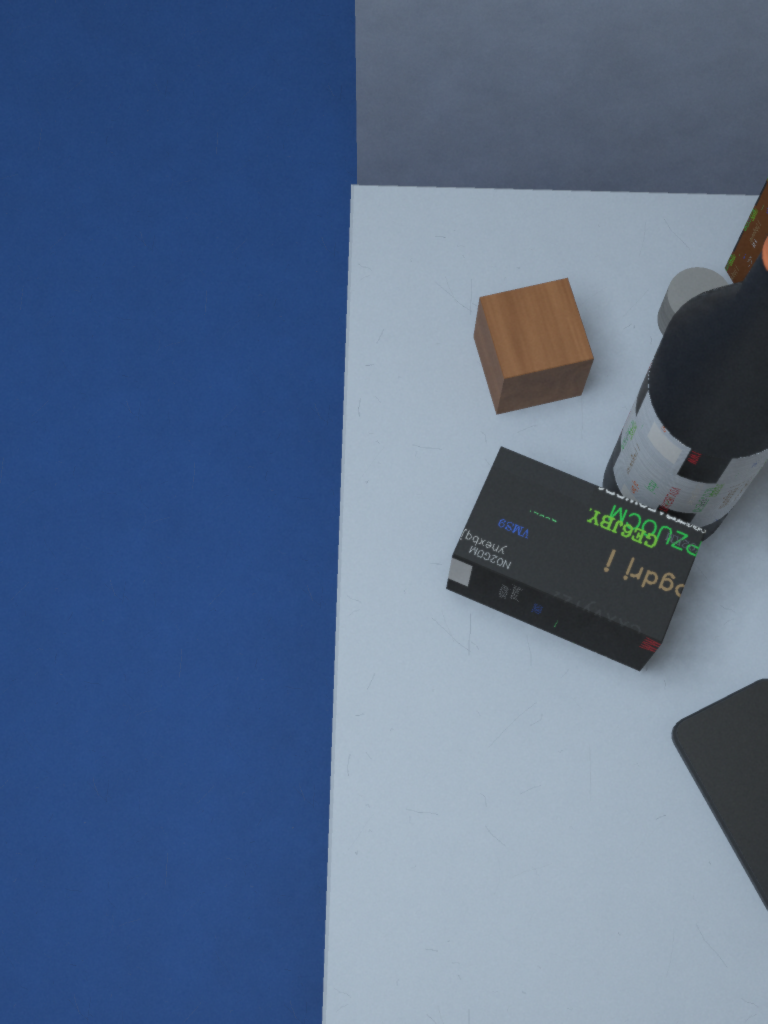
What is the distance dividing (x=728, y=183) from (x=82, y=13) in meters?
0.883

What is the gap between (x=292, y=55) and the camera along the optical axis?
1890 millimetres

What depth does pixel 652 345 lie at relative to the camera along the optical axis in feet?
2.970

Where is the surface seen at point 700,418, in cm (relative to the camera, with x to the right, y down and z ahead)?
(14.9, -4.4, 68.9)

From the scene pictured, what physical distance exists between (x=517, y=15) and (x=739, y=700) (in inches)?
29.64

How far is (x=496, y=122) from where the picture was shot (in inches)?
58.45

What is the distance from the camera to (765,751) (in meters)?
0.815

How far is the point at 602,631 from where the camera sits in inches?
31.46

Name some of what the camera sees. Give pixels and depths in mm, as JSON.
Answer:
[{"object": "cube", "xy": [532, 345], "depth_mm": 845}]

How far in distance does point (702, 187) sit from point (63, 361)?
0.765 meters

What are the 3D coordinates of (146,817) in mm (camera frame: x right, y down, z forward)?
(-255, 328, 1572)

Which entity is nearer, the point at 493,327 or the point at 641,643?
the point at 641,643

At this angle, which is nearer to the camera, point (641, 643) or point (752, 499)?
point (641, 643)

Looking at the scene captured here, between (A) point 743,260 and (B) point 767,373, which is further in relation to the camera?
(A) point 743,260

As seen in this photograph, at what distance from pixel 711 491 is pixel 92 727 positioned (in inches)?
39.44

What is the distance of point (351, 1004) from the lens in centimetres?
77.7

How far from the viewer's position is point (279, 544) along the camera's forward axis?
1674mm

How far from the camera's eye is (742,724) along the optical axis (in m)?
0.820
